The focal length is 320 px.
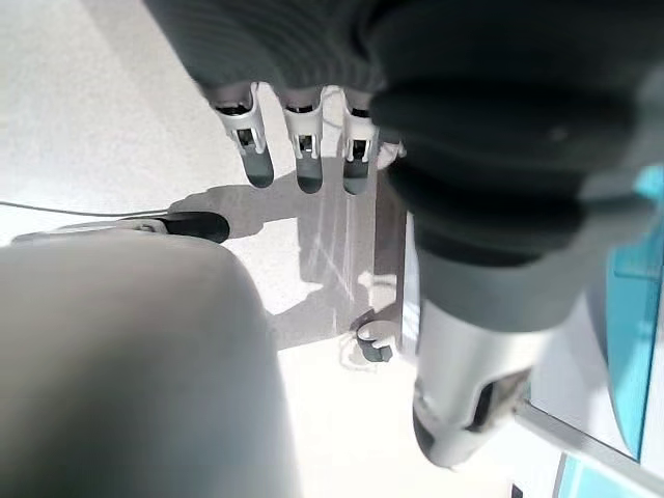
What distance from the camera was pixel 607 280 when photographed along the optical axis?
33.6 centimetres

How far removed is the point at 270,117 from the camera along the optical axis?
26.79 inches

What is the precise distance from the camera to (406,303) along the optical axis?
2.209 ft

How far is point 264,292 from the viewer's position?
73.4 cm

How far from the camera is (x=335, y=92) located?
70.9cm

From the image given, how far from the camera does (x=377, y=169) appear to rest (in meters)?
0.762
